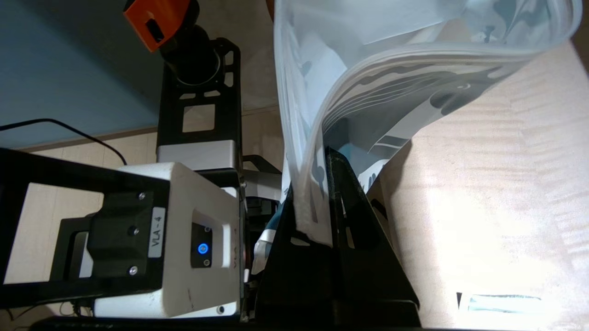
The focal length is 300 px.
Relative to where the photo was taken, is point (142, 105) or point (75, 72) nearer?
point (75, 72)

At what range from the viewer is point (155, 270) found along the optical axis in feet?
0.776

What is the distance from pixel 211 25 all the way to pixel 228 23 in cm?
8.4

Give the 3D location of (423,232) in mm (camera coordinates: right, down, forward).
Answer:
(123, 65, 284)

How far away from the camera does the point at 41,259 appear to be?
3.888ft

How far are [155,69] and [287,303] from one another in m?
1.074

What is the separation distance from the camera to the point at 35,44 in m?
0.780

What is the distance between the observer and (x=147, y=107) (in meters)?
1.145

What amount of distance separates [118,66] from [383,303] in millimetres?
1078

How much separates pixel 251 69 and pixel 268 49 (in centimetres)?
12.4

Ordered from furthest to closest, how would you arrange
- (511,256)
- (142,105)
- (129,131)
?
1. (129,131)
2. (142,105)
3. (511,256)

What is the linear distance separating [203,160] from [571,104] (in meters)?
0.494

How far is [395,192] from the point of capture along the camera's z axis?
12.19 inches

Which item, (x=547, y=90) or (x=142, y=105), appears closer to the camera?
(x=547, y=90)

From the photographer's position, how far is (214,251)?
0.461 m

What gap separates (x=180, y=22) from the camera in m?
0.414

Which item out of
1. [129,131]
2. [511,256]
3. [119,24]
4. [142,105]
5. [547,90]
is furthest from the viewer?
[129,131]

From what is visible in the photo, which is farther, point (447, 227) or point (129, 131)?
point (129, 131)

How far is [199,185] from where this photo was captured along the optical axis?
33.8cm

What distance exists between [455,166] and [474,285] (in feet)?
0.365

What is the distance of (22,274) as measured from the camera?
1183 mm

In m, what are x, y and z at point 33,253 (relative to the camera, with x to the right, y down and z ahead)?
(-1.066, 0.360, 1.199)

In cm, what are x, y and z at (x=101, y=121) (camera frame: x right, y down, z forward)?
(-78.1, -17.8, 118.8)
